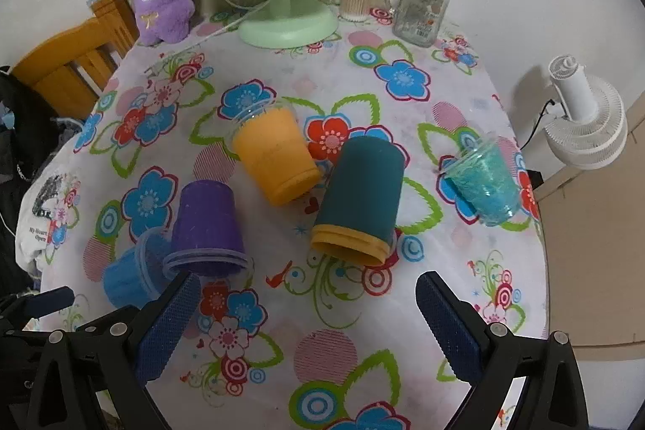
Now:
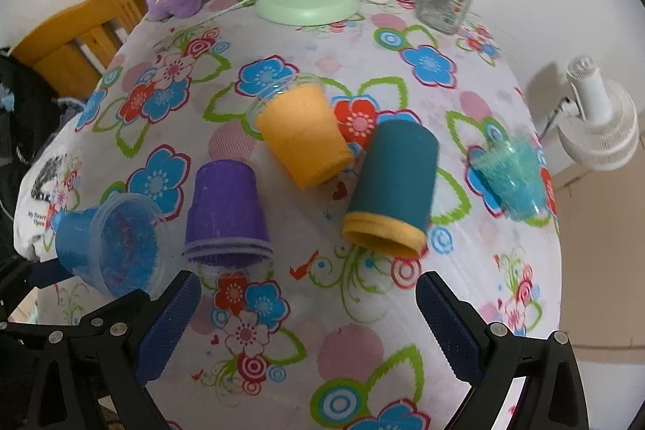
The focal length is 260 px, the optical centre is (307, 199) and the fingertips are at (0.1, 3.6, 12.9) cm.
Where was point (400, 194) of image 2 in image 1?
[363, 206]
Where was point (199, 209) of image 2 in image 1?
[182, 224]
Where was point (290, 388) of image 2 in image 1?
[270, 390]
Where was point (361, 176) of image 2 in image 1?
[327, 190]
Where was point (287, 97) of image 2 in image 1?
[258, 120]
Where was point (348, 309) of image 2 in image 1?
[321, 315]
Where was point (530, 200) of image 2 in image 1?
[503, 205]
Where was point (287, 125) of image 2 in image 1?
[257, 146]
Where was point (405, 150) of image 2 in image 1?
[369, 164]
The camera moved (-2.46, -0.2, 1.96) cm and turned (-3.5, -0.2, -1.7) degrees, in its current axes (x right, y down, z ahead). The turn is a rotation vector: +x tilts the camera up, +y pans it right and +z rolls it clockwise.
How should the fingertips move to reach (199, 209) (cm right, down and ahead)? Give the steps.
Same point in image 1: (182, 224)
Lens distortion: too large to triangulate
Estimated depth ≈ 17.4 cm
Right of the camera ≈ -7.7 cm
Down from the camera ≈ 0.7 cm
From the fingertips = (right, down, depth) - fingertips = (-7.7, 0.7, 17.4) - (0.1, 3.6, 12.9) = (-7.8, -2.9, 4.5) cm
Between the fingers? no
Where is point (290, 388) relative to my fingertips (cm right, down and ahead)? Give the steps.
Same point in image 1: (270, 390)
Lens distortion: too large to triangulate
Estimated depth ≈ 18.4 cm
Right of the camera ≈ -1.5 cm
Down from the camera ≈ 16.6 cm
From the fingertips = (right, down, depth) - fingertips = (-1.5, 16.6, 18.4) - (0.1, 3.6, 12.9) = (-1.6, 13.0, 5.5) cm
Between the fingers? no
